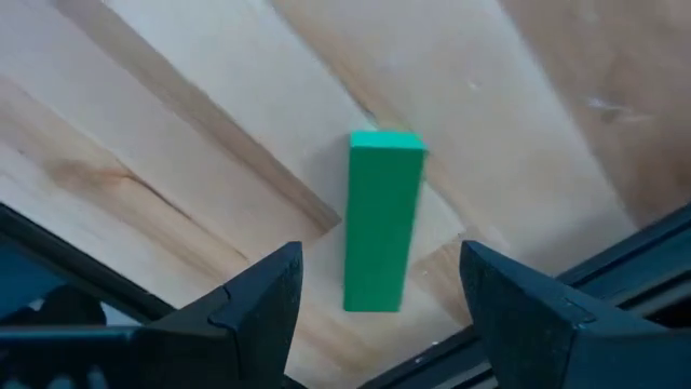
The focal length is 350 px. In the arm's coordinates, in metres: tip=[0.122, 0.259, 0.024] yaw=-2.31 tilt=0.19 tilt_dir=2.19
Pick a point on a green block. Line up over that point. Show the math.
Green block: at (387, 152)
Where the gripper would land: (384, 209)
Error right in the picture ≈ 0.000 m
Error up in the picture ≈ 0.023 m
Picture right, in the arm's axes = (cos(yaw), sin(yaw)) = (cos(-2.31), sin(-2.31)) = (-0.674, -0.739)
Picture up, in the arm's axes = (-sin(yaw), cos(yaw)) = (0.739, -0.674)
Move = error right × picture right + error up × picture up = 0.000 × (-0.674, -0.739) + 0.023 × (0.739, -0.674) = (0.017, -0.016) m
New position = tip + move = (0.122, 0.259) + (0.017, -0.016) = (0.139, 0.243) m
Length of the move = √(0.017² + (-0.016)²) = 0.023 m
Already lined up (within 0.02 m)? 0.023 ≥ 0.02, so no
